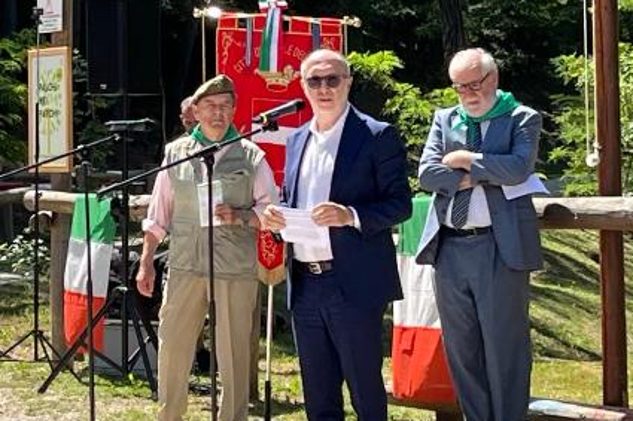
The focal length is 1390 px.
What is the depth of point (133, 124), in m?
7.734
